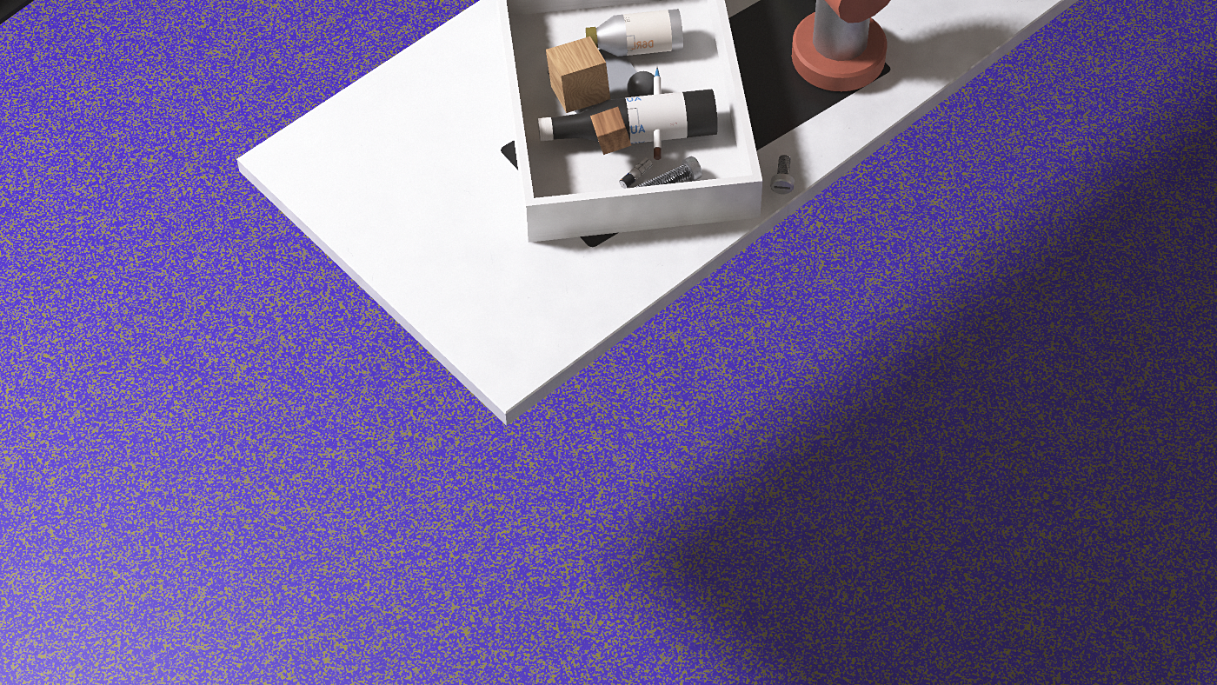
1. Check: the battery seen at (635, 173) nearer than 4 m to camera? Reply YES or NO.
YES
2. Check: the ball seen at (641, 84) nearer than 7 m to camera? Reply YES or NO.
YES
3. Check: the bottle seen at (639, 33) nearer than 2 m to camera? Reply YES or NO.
NO
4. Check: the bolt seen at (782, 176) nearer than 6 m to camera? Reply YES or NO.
YES
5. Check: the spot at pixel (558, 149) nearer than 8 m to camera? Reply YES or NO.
YES
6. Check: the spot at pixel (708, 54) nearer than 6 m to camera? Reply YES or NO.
YES
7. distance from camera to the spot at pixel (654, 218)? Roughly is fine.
About 3.1 m from the camera.
